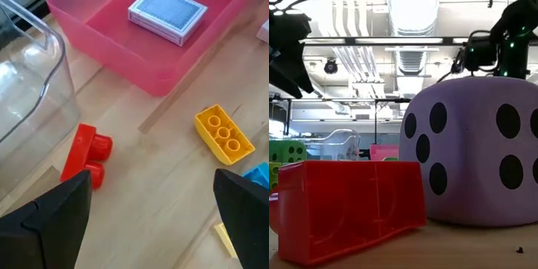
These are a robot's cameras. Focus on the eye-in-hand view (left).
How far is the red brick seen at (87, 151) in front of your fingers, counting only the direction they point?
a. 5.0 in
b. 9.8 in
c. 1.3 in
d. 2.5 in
a. 5.0 in
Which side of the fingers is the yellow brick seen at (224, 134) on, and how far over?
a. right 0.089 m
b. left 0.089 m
a. right 0.089 m
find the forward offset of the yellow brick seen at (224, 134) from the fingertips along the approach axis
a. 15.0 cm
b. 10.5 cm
a. 15.0 cm
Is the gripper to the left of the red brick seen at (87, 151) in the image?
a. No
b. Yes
a. No
